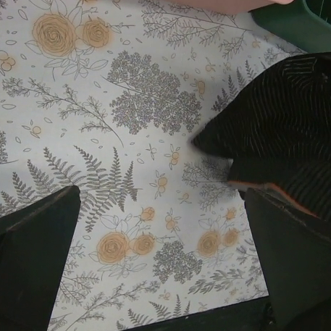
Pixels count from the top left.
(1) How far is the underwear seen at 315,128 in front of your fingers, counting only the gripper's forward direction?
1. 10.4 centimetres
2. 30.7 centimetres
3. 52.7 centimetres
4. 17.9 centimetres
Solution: 1
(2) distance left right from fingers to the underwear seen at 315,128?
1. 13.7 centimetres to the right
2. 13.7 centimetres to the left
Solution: 1
